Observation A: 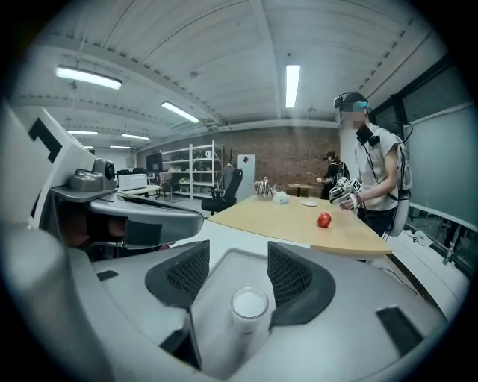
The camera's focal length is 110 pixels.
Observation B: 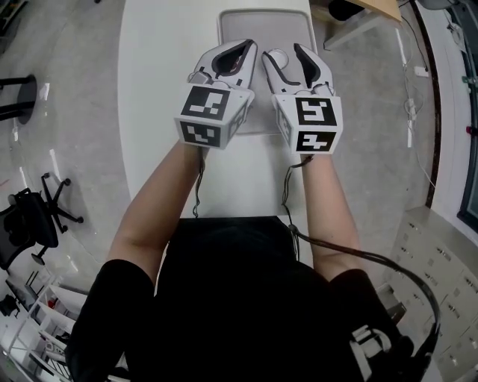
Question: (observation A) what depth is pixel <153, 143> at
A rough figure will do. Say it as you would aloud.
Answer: seventeen feet

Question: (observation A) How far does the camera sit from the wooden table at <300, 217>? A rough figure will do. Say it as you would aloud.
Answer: two feet

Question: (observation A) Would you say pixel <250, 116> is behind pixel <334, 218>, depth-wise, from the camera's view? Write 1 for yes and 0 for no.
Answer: 1

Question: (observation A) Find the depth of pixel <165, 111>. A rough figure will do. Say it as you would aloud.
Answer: nine feet

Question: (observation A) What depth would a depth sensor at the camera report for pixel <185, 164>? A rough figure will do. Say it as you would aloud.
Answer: fourteen feet

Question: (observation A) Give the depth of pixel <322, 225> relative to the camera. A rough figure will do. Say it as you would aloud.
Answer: two feet

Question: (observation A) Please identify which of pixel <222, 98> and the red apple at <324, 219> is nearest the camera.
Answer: the red apple at <324, 219>

